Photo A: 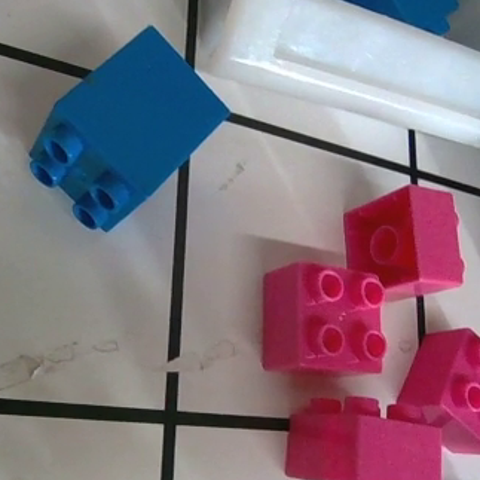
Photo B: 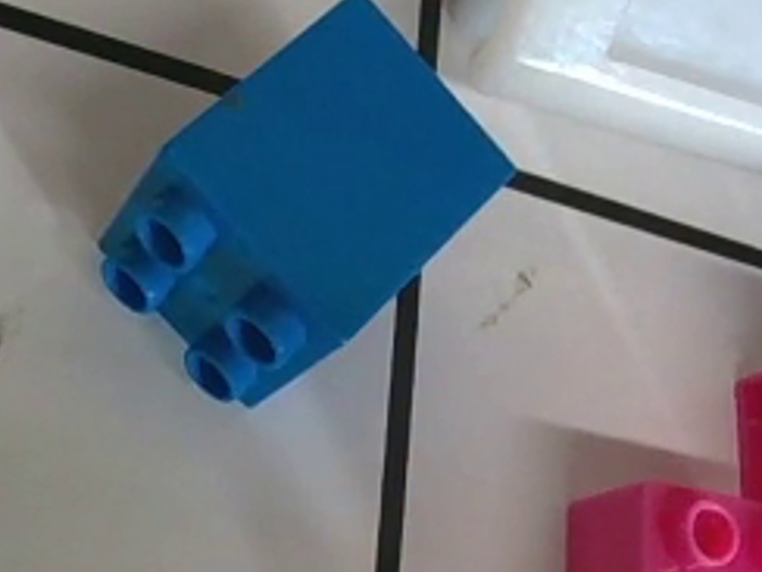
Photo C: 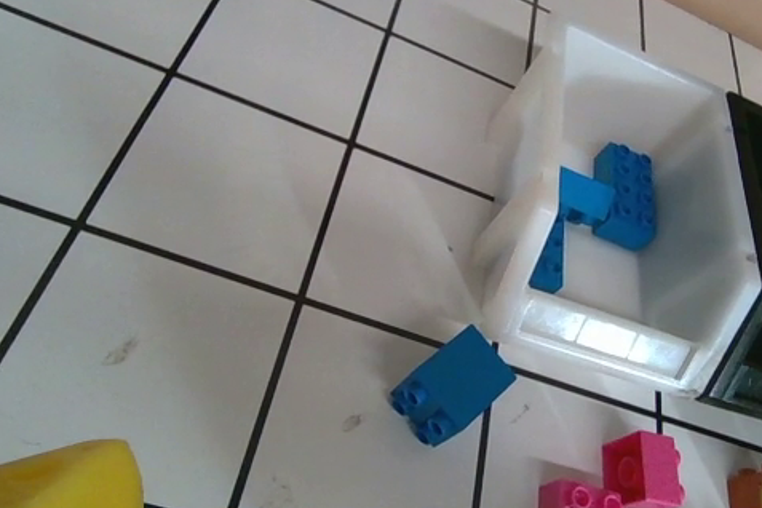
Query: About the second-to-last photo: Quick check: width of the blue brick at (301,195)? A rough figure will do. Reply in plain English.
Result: The true width of the blue brick at (301,195) is 3cm.
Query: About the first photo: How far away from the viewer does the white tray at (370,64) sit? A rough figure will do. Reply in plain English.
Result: Looking through the camera, the white tray at (370,64) is about 18cm away.
